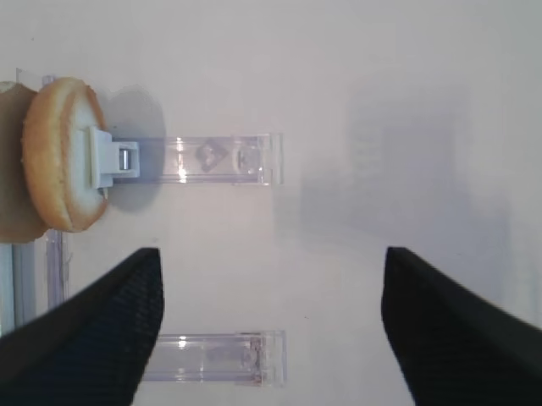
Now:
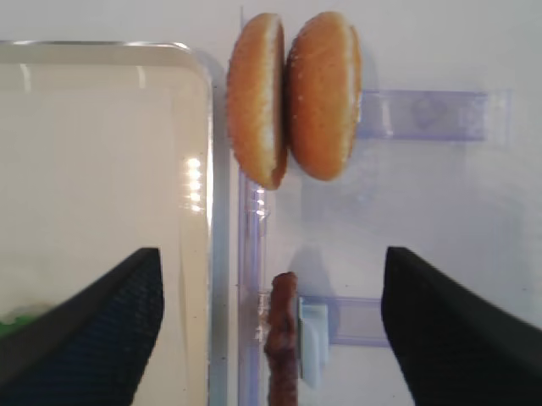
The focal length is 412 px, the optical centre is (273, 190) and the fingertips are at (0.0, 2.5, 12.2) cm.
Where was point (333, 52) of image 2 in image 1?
[37, 119]
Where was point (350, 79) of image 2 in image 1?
[54, 144]
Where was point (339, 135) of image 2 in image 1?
[50, 194]
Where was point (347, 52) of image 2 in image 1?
[52, 119]
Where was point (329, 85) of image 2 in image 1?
[33, 150]
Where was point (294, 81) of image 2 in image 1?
[20, 144]
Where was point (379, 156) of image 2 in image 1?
[170, 199]
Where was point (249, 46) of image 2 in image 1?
out of view
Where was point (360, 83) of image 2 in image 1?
[64, 147]
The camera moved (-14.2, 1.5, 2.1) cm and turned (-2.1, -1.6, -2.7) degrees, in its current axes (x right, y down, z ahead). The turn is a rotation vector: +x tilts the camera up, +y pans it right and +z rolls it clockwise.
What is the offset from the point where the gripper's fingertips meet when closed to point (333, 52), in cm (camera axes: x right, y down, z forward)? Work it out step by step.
Match in image 1: (37, 119)
Lens distortion: small
With the camera's turn undone = (37, 119) rotated by (2.1, 1.6, 2.7) degrees = (54, 94)
Shift in x = 54 − 333 = -279 px
Pixels from centre = 54 − 273 = -219 px
Depth = (focal length × move right − pixels from centre × move ahead) / shift = (412 × (-14.2) − (-219) × 2.1) / (-279) = (-5850.4 − (-459.9)) / (-279) = -5390.5 / (-279) = 19.3 cm
Right of the camera = (x − centre x) × depth / focal length = (333 − 273) × 19.3 / 412 = 2.8 cm
Down from the camera = (y − centre y) × depth / focal length = (52 − 190) × 19.3 / 412 = -6.5 cm
Offset = (right, down, depth) − fingertips = (2.8, -6.5, 19.3) − (0.0, 2.5, 12.2) = (2.8, -9.0, 7.1) cm
Is that point where the fingertips would close? no
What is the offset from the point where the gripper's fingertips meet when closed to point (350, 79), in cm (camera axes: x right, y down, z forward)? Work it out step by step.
Match in image 1: (54, 144)
Lens distortion: small
With the camera's turn undone = (54, 144) rotated by (2.1, 1.6, 2.7) degrees = (70, 119)
Shift in x = 70 − 350 = -280 px
Pixels from centre = 70 − 273 = -203 px
Depth = (focal length × move right − pixels from centre × move ahead) / shift = (412 × (-14.2) − (-203) × 2.1) / (-280) = (-5850.4 − (-426.3)) / (-280) = -5424.1 / (-280) = 19.4 cm
Right of the camera = (x − centre x) × depth / focal length = (350 − 273) × 19.4 / 412 = 3.6 cm
Down from the camera = (y − centre y) × depth / focal length = (79 − 190) × 19.4 / 412 = -5.2 cm
Offset = (right, down, depth) − fingertips = (3.6, -5.2, 19.4) − (0.0, 2.5, 12.2) = (3.6, -7.7, 7.2) cm
Is that point where the fingertips would close? no
